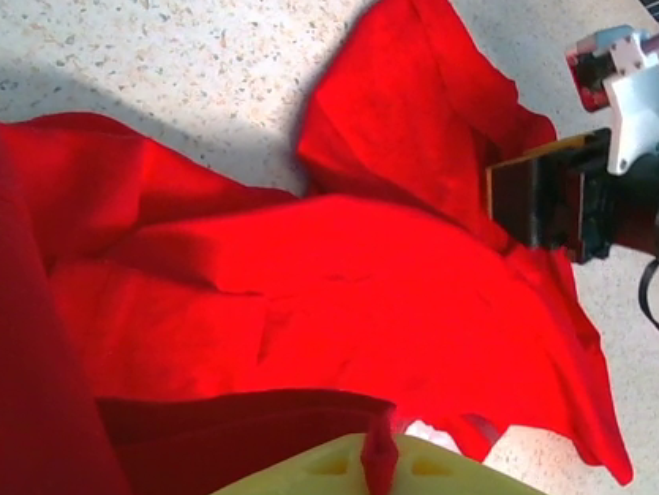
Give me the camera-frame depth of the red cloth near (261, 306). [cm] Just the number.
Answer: 28.3
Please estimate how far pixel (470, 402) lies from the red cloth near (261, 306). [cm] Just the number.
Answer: 16.4
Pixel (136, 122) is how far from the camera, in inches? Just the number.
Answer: 10.8
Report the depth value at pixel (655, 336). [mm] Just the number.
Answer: 595
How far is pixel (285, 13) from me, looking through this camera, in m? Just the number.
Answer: 0.335
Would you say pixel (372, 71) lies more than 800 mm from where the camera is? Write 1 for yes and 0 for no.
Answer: 0
